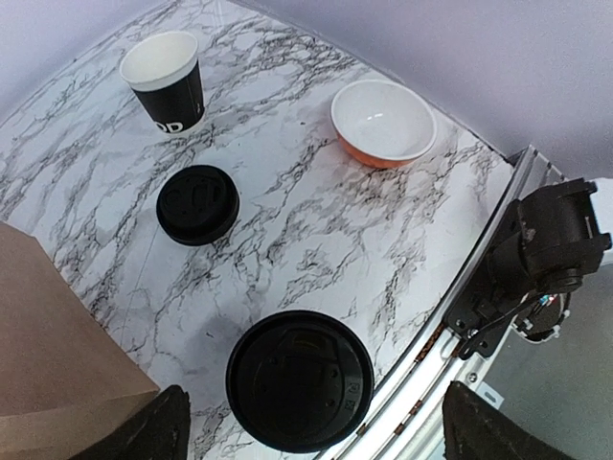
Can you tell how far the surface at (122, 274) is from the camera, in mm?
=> 301 mm
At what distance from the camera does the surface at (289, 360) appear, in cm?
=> 17 cm
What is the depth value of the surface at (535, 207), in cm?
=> 22 cm
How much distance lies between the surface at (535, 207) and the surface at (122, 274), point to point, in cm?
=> 40 cm
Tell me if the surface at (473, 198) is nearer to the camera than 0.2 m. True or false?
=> False
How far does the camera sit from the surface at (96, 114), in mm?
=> 381 mm
